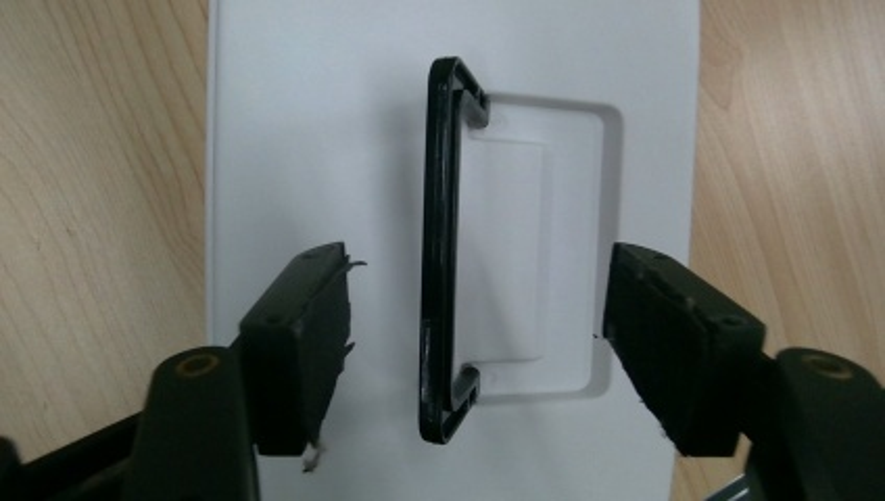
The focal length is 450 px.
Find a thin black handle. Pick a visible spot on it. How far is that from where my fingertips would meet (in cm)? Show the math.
Where the fingertips would meet: at (477, 285), depth: about 11.2 cm
Thin black handle: at (456, 97), depth: about 12.0 cm
Forward = object depth - fingertip depth = 12.0 - 11.2 = 0.8 cm
Right of the fingertips: about -0.5 cm
Down from the fingertips: about -4.9 cm
Distance = sqrt(forward^2 + right^2 + down^2) = sqrt(0.8^2 + (-0.5)^2 + (-4.9)^2) = 5.0 cm
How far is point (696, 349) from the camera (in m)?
0.07
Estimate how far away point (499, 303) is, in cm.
16.3
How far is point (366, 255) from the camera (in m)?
0.15
